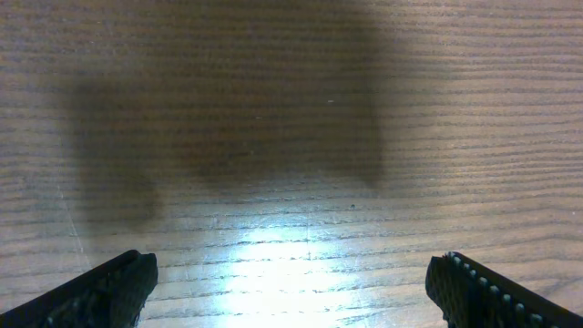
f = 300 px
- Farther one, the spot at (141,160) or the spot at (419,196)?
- The spot at (419,196)
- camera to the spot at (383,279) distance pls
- 13.6 centimetres
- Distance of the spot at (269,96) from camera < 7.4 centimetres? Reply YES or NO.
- NO
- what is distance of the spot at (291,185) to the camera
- 12.0 centimetres
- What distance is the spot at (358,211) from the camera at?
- 12.8 centimetres
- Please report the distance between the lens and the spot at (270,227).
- 12.1 centimetres
